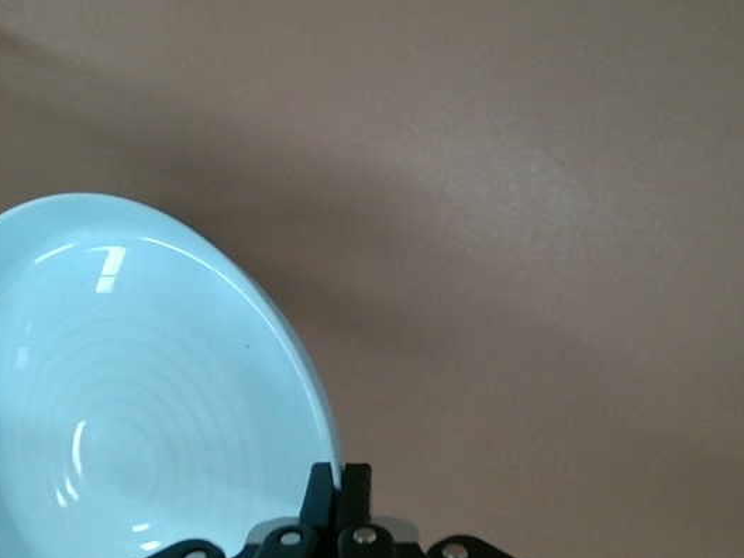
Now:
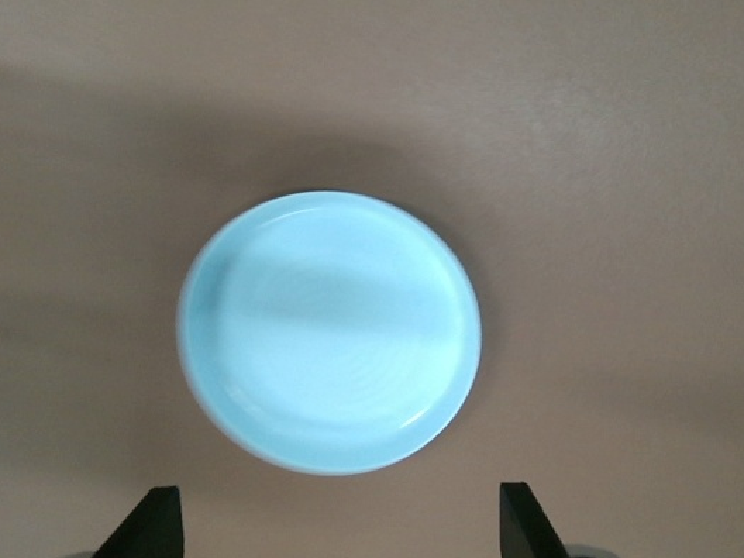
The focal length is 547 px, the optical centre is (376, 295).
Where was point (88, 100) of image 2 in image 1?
[117, 93]
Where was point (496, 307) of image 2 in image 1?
[454, 341]
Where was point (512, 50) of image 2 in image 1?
[500, 117]
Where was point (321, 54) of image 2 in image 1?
[335, 91]
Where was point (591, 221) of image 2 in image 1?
[548, 278]
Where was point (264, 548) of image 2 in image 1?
hidden
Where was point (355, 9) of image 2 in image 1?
[371, 58]
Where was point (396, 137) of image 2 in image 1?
[388, 174]
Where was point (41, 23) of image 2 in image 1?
[90, 18]
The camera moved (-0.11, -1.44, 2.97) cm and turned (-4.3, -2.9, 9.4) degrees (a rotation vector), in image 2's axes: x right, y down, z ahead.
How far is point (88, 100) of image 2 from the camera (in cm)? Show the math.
Same point in image 1: (117, 93)
Lens distortion: small
Without the rotation = (117, 93) rotated by (4.3, 2.9, -9.4) degrees = (111, 94)
Parallax in x = 111 − 88 = 23 px
Pixels from centre = 111 − 376 = -265 px
Depth = (focal length × move right − pixels from centre × move ahead) / parallax = (547 × (-0.11) − (-265) × 2.97) / 23 = (-60.17 − (-787.05)) / 23 = 726.88 / 23 = 31.6 cm
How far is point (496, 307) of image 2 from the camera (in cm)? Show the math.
Same point in image 1: (454, 341)
Lens distortion: small
Without the rotation = (454, 341) rotated by (4.3, 2.9, -9.4) degrees = (485, 285)
Parallax in y = 285 − 307 = -22 px
Pixels from centre = 285 − 295 = -10 px
Depth = (focal length × move down − pixels from centre × move ahead) / parallax = (547 × (-1.44) − (-10) × 2.97) / (-22) = (-787.68 − (-29.7)) / (-22) = -757.98 / (-22) = 34.5 cm
